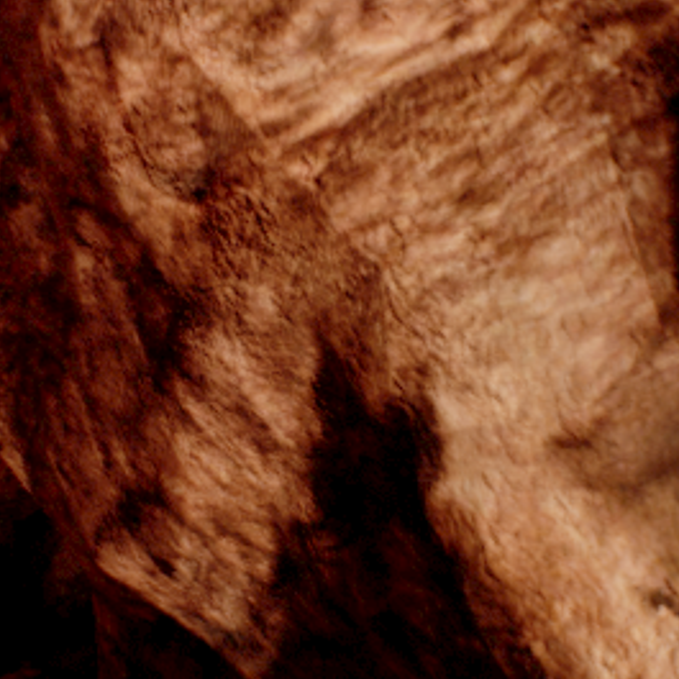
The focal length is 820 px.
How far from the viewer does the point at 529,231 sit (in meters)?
4.22

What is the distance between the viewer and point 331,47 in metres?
4.41

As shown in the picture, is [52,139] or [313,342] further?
[52,139]

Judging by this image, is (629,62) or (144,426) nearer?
(629,62)

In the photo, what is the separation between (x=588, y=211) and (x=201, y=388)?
2.59 metres

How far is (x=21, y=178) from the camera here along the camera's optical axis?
6215mm

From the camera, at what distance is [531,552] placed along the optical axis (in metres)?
4.19

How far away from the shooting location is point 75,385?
6.39m

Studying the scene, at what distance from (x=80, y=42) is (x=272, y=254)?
1828 millimetres

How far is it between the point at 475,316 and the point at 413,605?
1.74 meters

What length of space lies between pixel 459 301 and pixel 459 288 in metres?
0.07

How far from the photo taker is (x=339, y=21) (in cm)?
444

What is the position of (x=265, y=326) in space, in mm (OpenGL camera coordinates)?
(-448, 75, -4829)

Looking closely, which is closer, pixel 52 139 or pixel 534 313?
pixel 534 313

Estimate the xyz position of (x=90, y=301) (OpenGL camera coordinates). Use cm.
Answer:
(-182, 28, -589)

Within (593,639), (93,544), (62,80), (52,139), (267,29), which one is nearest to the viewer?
(593,639)

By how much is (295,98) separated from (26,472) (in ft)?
17.5

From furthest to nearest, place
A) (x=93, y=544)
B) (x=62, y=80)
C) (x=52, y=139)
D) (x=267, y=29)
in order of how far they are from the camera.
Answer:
(x=93, y=544) → (x=52, y=139) → (x=62, y=80) → (x=267, y=29)

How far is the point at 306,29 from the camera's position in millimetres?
4462

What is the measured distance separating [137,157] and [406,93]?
1.68m

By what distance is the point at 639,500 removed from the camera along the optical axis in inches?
161

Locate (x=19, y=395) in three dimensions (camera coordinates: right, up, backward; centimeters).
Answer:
(-304, -53, -763)

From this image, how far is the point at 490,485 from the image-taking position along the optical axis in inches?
167
